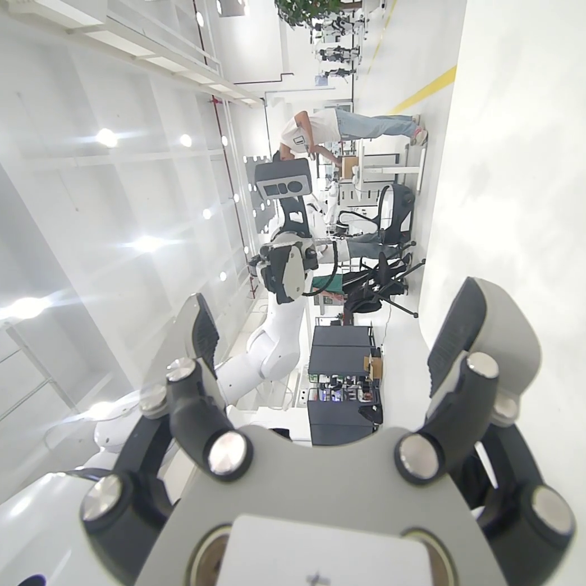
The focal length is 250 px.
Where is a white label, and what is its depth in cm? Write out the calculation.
Pixel: (270, 554)
Edge pixels: (225, 553), (427, 553)
Span in pixels = 427 - 225 = 202 px
Physical span ≈ 3.5 cm
Depth = focal length · physical span / span in pixels = 250 · 3.5 / 202 = 4.3 cm
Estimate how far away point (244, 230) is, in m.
5.894
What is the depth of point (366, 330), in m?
4.837
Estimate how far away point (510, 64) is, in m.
0.259
